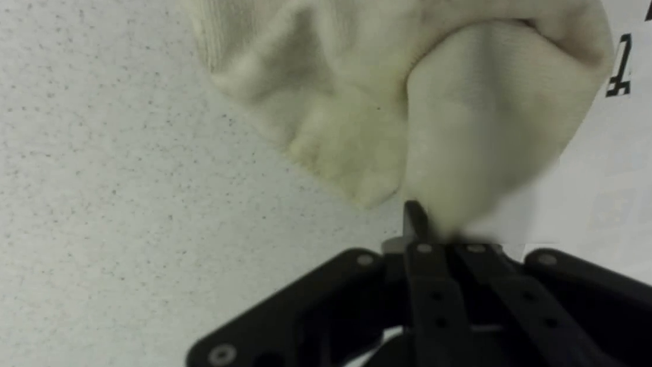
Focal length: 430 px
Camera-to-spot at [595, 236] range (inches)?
13.8 inches.
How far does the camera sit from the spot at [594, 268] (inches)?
4.5 inches.
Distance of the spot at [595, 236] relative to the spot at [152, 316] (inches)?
13.7 inches.
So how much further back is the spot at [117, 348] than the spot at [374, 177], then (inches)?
2.3 inches.
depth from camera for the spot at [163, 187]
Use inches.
10.0 inches.
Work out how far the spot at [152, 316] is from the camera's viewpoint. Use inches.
11.9 inches.
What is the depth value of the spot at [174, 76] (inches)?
8.8 inches.
